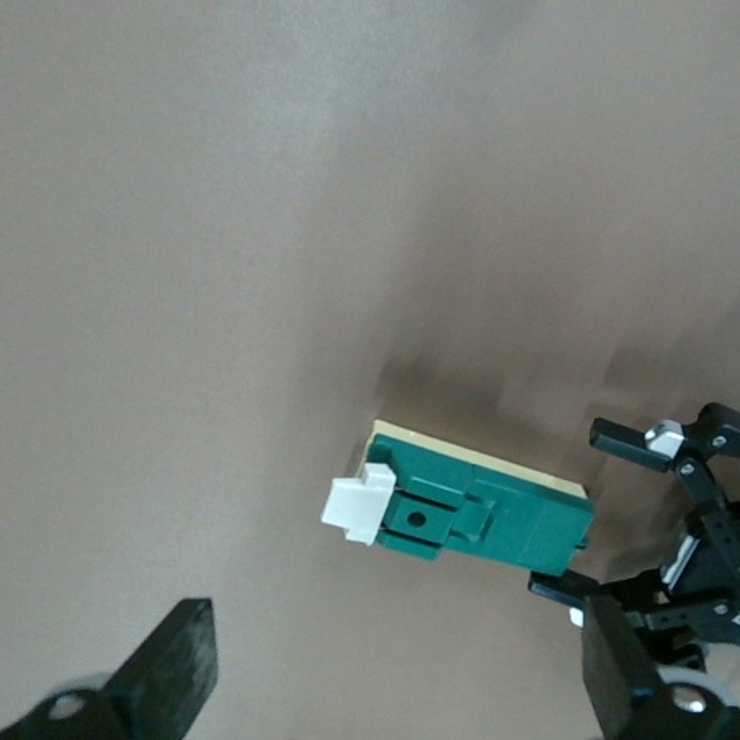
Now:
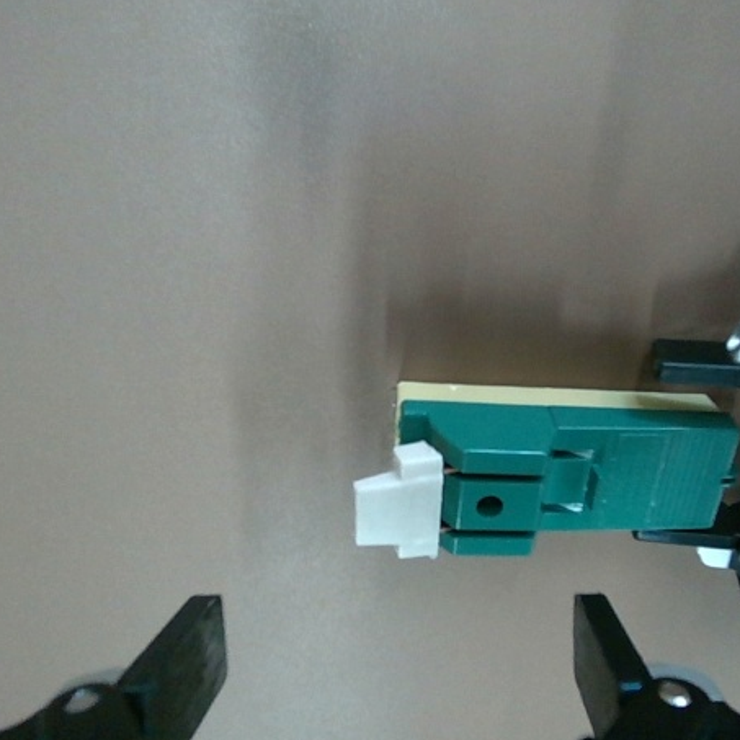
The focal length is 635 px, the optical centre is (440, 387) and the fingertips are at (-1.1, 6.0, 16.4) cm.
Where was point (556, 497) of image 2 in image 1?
[461, 526]
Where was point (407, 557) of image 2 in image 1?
[351, 539]
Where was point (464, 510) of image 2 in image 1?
[399, 517]
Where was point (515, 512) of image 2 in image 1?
[432, 528]
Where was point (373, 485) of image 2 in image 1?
[345, 484]
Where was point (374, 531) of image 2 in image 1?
[335, 515]
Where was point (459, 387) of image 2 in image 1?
[417, 435]
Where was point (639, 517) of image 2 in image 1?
[513, 556]
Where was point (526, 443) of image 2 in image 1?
[452, 484]
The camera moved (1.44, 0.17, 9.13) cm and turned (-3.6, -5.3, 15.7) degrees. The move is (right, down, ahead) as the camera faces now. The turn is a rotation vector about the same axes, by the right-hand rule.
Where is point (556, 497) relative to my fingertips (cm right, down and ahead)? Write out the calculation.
In image 1: (461, 526)
Lens distortion: small
With the camera's turn undone = (461, 526) rotated by (3.6, 5.3, -15.7) degrees = (550, 468)
Parallax in y = 468 - 497 = -29 px
Pixels from centre = 468 - 387 = 81 px
Depth = (focal length × move down - pixels from centre × move ahead) / parallax = (635 × 0.17 - 81 × 9.13) / (-29) = (107.95 - 739.53) / (-29) = -631.58 / (-29) = 21.8 cm
Right of the camera = (x - centre x) × depth / focal length = (556 - 440) × 21.8 / 635 = 4.0 cm
Down from the camera = (y - centre y) × depth / focal length = (497 - 387) × 21.8 / 635 = 3.8 cm
Offset = (right, down, depth) - fingertips = (4.0, 3.8, 21.8) - (-1.1, 6.0, 16.4) = (5.1, -2.2, 5.4) cm
Between the fingers? no
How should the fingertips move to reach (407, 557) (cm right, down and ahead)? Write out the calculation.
In image 1: (351, 539)
Lens distortion: small
With the camera's turn undone = (351, 539) rotated by (3.6, 5.3, -15.7) degrees = (448, 507)
Parallax in y = 507 - 557 = -50 px
Pixels from centre = 507 - 387 = 120 px
Depth = (focal length × move down - pixels from centre × move ahead) / parallax = (635 × 0.17 - 120 × 9.13) / (-50) = (107.95 - 1095.6) / (-50) = -987.65 / (-50) = 19.8 cm
Right of the camera = (x - centre x) × depth / focal length = (407 - 440) × 19.8 / 635 = -1.0 cm
Down from the camera = (y - centre y) × depth / focal length = (557 - 387) × 19.8 / 635 = 5.3 cm
Offset = (right, down, depth) - fingertips = (-1.0, 5.3, 19.8) - (-1.1, 6.0, 16.4) = (0.1, -0.7, 3.4) cm
Between the fingers? no
